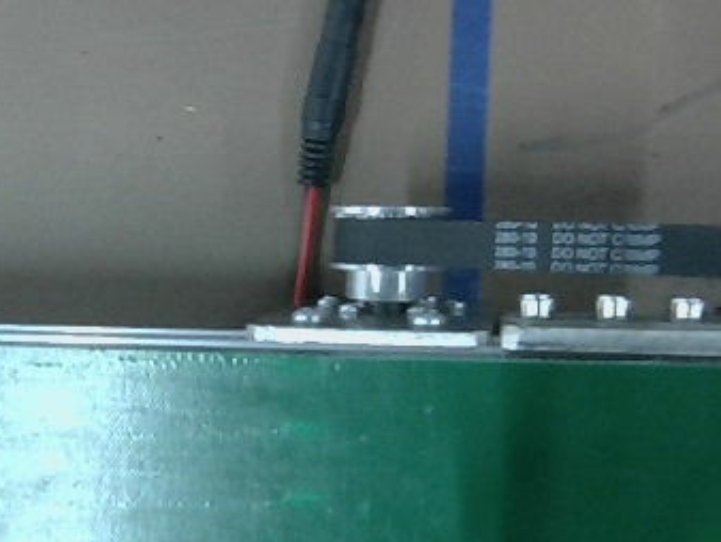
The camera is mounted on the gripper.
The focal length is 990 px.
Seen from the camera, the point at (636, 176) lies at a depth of 24.4 centimeters.
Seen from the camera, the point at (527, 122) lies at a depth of 24.8 centimeters.
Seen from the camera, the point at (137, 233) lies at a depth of 26.5 centimeters.
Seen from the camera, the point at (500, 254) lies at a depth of 20.2 centimeters.
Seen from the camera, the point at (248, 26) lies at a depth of 25.8 centimeters.
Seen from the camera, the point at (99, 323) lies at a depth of 26.8 centimeters.
